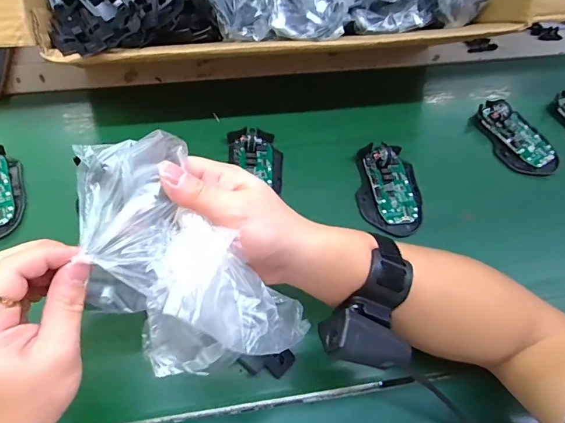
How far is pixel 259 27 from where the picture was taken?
1.387ft

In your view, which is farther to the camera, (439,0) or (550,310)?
(439,0)

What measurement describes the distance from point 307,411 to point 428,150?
359 mm

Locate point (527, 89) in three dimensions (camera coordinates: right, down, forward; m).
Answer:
(0.338, -0.170, 0.601)

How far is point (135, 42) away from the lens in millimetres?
397

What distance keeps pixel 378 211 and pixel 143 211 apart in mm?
286

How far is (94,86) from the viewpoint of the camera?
1.697ft

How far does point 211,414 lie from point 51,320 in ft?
0.616

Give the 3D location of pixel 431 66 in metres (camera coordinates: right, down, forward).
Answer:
(0.217, -0.214, 0.622)

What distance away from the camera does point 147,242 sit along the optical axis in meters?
0.287

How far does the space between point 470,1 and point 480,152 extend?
0.178m

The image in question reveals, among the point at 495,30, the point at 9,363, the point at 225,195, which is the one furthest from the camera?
the point at 495,30

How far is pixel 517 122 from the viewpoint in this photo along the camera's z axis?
1.841 ft

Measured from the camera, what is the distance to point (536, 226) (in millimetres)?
526

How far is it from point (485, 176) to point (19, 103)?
0.595 m

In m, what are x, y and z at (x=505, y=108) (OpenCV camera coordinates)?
(0.279, -0.131, 0.544)

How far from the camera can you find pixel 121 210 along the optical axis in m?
0.272

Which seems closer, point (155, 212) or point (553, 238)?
point (155, 212)

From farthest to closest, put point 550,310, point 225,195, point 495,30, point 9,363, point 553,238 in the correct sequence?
point 553,238, point 495,30, point 550,310, point 225,195, point 9,363

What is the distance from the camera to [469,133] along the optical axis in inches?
22.04

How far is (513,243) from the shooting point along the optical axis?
0.529 meters

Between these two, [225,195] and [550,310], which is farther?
[550,310]
